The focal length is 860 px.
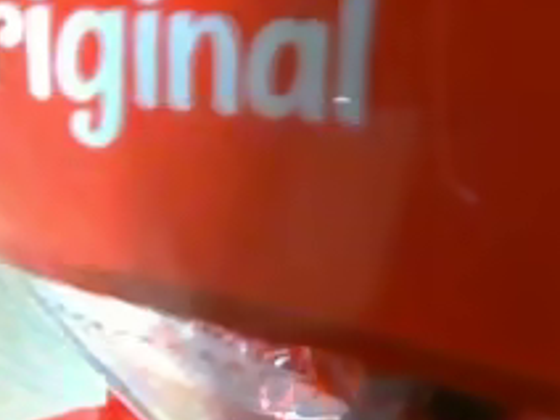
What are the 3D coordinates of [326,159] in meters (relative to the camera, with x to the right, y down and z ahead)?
(0.006, -0.006, 0.102)

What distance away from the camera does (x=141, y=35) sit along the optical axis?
0.11 m

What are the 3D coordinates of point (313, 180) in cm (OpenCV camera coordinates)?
(0.4, -0.4, 10.3)

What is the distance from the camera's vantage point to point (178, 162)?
0.353ft

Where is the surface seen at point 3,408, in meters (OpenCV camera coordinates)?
(-0.072, 0.052, 0.246)

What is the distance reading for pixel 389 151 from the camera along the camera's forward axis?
0.10 metres

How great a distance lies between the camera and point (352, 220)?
10.2cm

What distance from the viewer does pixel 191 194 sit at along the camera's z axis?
107 millimetres

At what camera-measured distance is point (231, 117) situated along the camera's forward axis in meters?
0.10

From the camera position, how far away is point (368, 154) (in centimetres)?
10.1

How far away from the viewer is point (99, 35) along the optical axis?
0.356ft

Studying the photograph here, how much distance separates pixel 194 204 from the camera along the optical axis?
107mm
